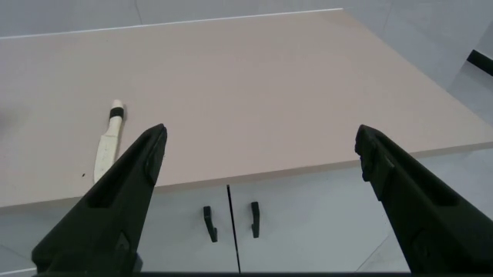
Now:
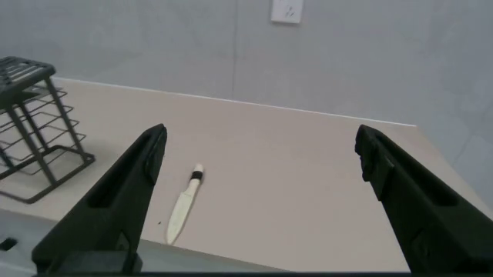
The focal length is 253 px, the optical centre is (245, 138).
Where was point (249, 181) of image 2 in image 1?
[181, 103]
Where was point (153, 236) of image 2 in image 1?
[80, 190]
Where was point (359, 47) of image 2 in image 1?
out of view
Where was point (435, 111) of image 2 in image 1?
out of view
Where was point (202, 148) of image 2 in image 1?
[116, 83]
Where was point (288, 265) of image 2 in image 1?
[240, 170]
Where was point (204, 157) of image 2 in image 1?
[122, 93]
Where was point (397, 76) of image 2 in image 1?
out of view
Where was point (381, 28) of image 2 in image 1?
out of view
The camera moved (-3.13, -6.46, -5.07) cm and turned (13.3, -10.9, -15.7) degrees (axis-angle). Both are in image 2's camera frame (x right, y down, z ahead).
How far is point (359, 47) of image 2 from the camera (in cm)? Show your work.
Match in image 1: out of view, so can't triangulate
Depth ≈ 76.4 cm
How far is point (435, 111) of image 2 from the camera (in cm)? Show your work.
Match in image 1: out of view, so can't triangulate
Depth ≈ 81.9 cm
